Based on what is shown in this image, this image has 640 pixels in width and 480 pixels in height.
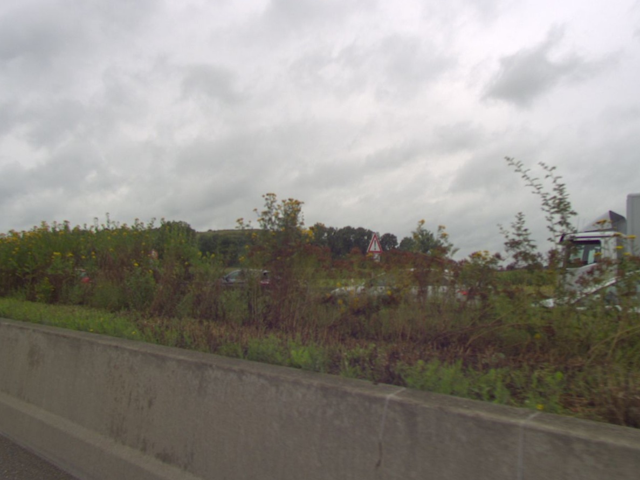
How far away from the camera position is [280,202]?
5141 mm

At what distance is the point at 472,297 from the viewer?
4007 millimetres

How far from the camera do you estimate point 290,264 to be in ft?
16.4

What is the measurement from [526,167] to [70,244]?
8092 millimetres

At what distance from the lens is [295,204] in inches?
201

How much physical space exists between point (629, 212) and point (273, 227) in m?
11.4

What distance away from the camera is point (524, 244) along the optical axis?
3.47 metres

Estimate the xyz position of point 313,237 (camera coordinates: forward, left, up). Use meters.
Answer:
(4.69, 0.05, 0.02)

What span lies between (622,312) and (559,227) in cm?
63

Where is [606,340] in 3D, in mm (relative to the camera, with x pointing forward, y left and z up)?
(3145, -1697, -580)

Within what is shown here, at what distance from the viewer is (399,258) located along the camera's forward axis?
441cm

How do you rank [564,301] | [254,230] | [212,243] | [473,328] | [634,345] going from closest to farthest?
[634,345] → [564,301] → [473,328] → [254,230] → [212,243]

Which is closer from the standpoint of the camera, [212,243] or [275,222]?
[275,222]

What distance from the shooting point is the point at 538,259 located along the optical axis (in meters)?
3.67

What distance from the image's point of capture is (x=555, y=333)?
3.33m

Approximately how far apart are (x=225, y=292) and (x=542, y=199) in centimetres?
353

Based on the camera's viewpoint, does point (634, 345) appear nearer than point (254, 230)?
Yes

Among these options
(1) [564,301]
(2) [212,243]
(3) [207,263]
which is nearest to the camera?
(1) [564,301]

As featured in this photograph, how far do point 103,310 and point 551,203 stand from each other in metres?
5.65

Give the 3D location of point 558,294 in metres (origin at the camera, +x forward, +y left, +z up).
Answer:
(3.31, -1.48, -0.33)

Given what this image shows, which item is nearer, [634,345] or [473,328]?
[634,345]

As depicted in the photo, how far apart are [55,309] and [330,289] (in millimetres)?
4258

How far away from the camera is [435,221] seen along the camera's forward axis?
159 inches
